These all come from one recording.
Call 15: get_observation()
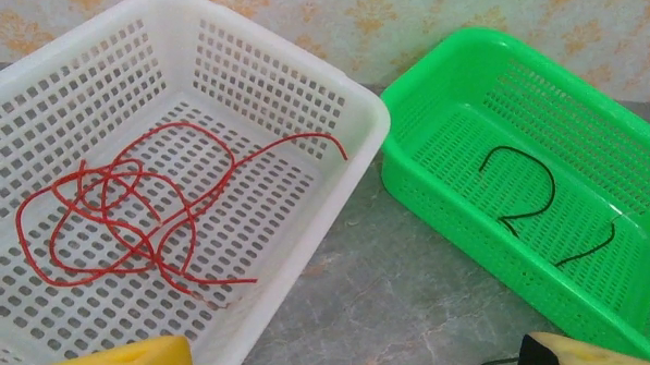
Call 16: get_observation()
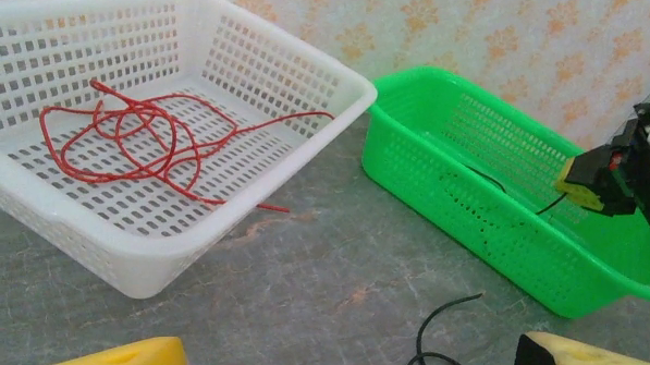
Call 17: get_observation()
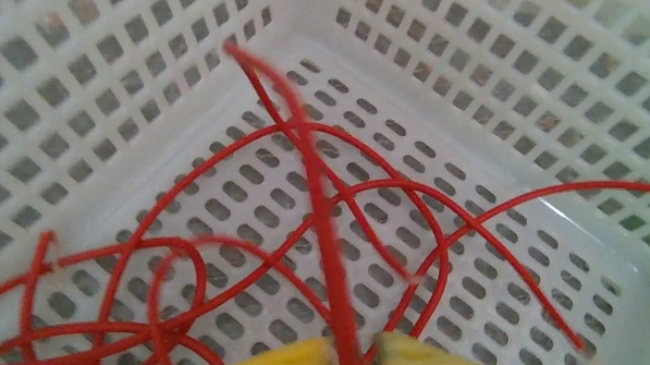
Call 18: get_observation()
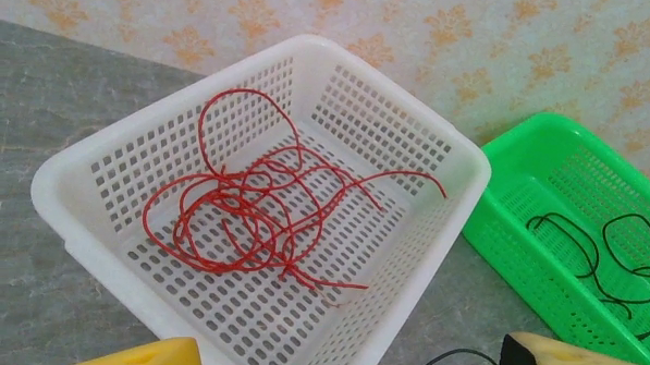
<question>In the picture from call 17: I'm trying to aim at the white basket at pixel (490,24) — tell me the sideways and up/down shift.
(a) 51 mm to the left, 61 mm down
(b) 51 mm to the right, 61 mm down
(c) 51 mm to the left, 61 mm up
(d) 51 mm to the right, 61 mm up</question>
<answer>d</answer>
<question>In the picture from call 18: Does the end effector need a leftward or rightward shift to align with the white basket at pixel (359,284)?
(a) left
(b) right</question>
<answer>b</answer>
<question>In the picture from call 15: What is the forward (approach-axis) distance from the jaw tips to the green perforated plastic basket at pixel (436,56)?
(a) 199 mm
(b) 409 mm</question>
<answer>b</answer>
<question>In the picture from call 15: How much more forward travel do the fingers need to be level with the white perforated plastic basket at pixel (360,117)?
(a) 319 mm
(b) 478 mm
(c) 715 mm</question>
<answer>a</answer>
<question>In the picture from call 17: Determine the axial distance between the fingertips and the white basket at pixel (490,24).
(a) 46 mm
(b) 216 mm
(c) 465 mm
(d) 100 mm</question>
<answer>d</answer>
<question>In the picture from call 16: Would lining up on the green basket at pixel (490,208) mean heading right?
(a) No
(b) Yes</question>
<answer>b</answer>
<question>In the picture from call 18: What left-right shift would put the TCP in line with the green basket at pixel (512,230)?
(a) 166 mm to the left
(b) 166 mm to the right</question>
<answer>b</answer>
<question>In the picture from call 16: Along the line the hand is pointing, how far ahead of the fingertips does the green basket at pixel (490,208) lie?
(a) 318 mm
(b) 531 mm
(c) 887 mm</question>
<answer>a</answer>
